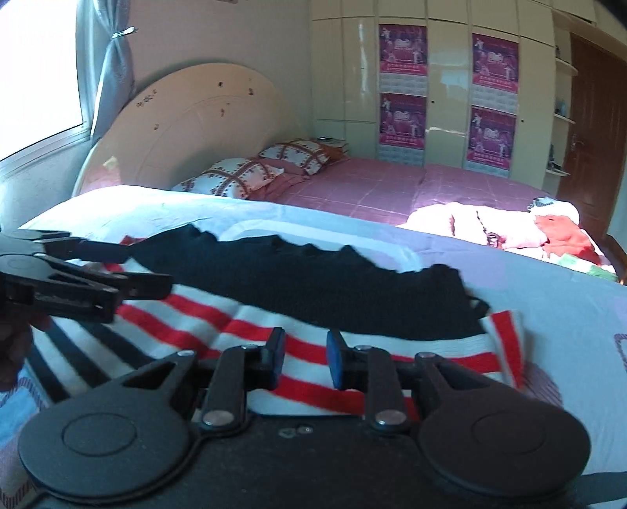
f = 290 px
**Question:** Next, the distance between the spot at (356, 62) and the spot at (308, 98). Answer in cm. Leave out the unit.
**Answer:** 52.2

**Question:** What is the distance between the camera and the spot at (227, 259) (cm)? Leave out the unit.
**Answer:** 31.1

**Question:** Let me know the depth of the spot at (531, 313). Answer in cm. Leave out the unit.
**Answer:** 22.3

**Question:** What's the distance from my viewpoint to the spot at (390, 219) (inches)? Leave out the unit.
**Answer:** 42.4

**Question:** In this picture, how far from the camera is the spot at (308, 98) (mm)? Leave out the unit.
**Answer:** 2191

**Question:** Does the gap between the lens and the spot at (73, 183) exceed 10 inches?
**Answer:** yep

